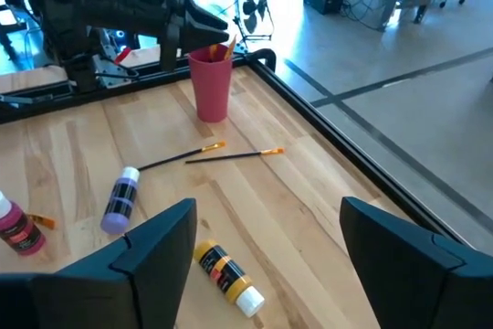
Counting pixel rows from the top of the image, which of the yellow ochre paint bottle at (227, 275) or the pink cup has the lower row index?
Answer:
the pink cup
A curtain is lowered over the photo from its top edge. Which of the yellow ochre paint bottle at (227, 275) or the pink cup gets covered first?
Answer:
the pink cup
With view-space z negative in front of the camera, would the yellow ochre paint bottle at (227, 275) or the pink cup have a z of smaller magnitude? Answer the pink cup or the yellow ochre paint bottle at (227, 275).
Answer:
the yellow ochre paint bottle
